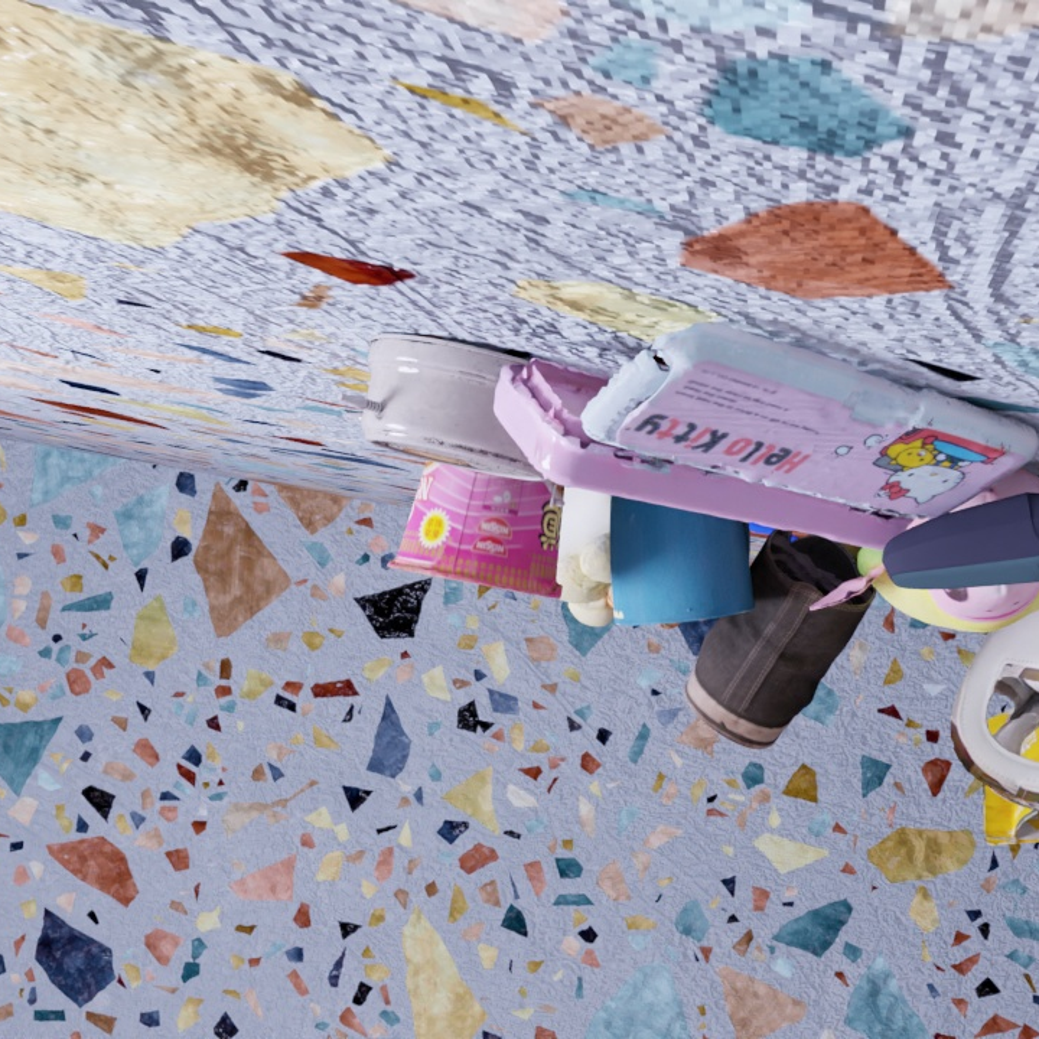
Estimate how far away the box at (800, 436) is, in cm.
55.3
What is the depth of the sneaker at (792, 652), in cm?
91.2
